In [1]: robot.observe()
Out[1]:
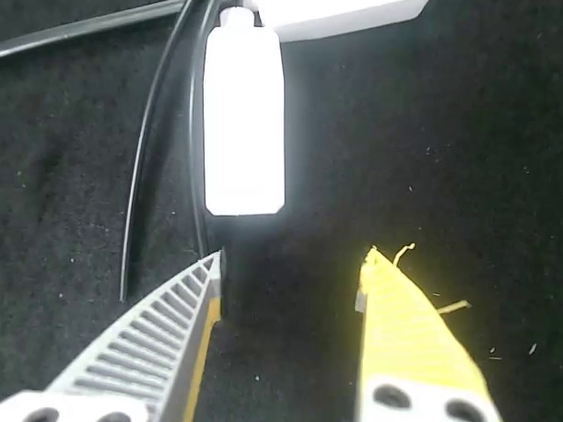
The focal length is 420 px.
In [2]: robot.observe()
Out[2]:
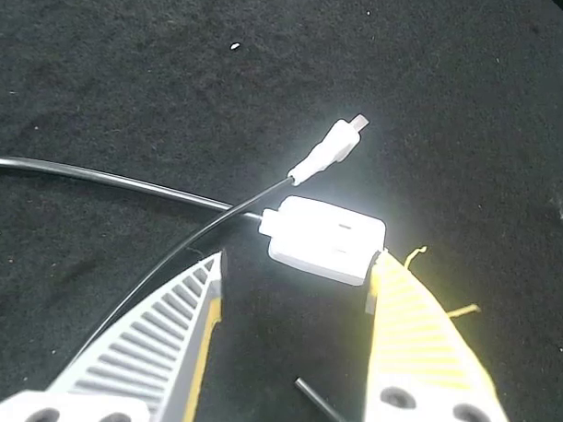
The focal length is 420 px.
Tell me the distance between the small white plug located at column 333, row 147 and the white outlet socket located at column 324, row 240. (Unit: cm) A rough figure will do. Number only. 5
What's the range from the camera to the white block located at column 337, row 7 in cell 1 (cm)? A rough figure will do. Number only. 12
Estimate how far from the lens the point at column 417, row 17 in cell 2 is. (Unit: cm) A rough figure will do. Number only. 28
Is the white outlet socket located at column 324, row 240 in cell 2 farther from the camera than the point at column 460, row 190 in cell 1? Yes
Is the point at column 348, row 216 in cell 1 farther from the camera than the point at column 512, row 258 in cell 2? No
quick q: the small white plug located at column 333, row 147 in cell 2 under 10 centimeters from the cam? No
